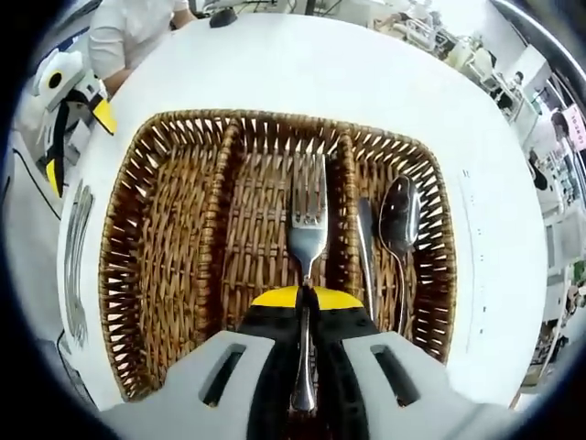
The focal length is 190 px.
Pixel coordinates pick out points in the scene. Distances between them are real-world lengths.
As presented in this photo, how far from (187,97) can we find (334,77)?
28.3 centimetres

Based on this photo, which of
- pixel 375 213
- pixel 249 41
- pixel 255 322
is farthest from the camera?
pixel 249 41

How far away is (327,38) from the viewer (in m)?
0.471

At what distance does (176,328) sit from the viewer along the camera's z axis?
11.9 cm

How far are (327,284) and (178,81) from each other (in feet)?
1.457

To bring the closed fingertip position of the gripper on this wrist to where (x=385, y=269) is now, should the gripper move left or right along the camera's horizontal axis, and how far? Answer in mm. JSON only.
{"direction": "right", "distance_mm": 66}

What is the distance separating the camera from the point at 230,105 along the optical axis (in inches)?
9.85

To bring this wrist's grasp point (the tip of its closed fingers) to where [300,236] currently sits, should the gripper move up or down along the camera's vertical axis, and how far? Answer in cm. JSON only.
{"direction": "up", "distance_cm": 3.2}

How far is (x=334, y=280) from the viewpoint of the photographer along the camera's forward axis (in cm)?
14.7

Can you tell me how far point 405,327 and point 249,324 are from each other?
162 millimetres

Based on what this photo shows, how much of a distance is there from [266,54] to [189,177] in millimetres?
369

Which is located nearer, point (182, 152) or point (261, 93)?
point (182, 152)

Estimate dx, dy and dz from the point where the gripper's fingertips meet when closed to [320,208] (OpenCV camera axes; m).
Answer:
(0.003, -0.052, 0.023)

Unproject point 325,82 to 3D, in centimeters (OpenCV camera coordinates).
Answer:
(4.2, -22.7, 31.1)

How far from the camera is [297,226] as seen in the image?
144 mm

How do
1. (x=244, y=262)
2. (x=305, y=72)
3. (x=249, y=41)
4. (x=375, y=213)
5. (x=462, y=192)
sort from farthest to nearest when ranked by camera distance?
(x=249, y=41)
(x=305, y=72)
(x=462, y=192)
(x=375, y=213)
(x=244, y=262)

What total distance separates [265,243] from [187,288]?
0.279 feet

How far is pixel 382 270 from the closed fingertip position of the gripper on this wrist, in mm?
71

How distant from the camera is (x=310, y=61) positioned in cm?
35.3

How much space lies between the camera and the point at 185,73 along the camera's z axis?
0.292m

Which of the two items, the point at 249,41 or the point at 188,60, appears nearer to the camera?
the point at 188,60

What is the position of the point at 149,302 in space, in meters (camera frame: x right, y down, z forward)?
(-0.144, 0.093, 0.121)

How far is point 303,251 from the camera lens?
139 millimetres

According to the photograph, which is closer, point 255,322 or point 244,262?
point 255,322

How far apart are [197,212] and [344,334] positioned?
16.3 cm

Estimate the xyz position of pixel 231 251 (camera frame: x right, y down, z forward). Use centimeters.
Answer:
(-6.1, 4.0, 15.4)

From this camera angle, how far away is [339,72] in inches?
13.51
